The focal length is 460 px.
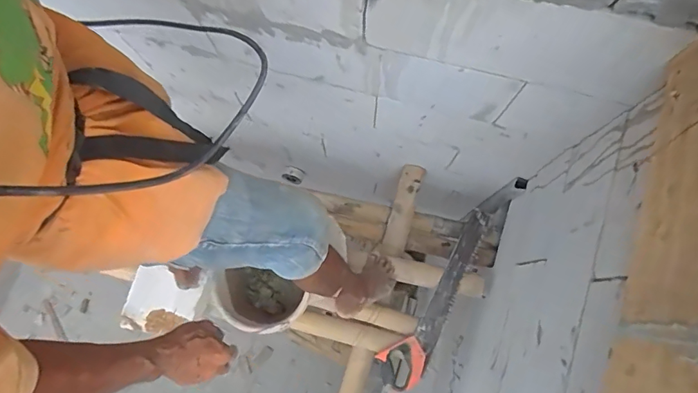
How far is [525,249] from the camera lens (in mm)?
1235

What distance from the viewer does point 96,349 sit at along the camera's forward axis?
18.88 inches

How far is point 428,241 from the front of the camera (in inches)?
56.97

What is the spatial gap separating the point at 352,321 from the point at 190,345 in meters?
0.78

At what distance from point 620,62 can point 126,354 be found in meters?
0.74

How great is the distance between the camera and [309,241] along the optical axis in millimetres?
796

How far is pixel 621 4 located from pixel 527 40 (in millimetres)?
131

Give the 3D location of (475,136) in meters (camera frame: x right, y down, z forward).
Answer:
(0.295, -0.140, 1.076)

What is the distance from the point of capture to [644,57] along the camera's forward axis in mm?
628

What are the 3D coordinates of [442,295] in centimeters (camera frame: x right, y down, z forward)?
(25.5, 27.1, 125.4)

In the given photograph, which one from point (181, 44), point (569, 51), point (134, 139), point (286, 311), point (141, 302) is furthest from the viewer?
point (141, 302)

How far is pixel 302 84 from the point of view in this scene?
1.03 meters

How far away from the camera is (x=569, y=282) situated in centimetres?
109.5

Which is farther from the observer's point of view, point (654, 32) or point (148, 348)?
point (654, 32)

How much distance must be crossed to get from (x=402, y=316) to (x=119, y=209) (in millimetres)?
979

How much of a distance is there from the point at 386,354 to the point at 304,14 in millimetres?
892

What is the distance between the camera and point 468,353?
1.35 metres

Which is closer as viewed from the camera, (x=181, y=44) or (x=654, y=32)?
(x=654, y=32)

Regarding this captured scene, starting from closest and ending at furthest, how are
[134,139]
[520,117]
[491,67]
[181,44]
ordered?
[134,139]
[491,67]
[520,117]
[181,44]

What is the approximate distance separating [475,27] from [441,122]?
1.244 feet

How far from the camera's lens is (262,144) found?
5.392ft

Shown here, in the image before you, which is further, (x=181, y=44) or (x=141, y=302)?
(x=141, y=302)

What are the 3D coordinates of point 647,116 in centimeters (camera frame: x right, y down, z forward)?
(46.2, -12.3, 71.7)
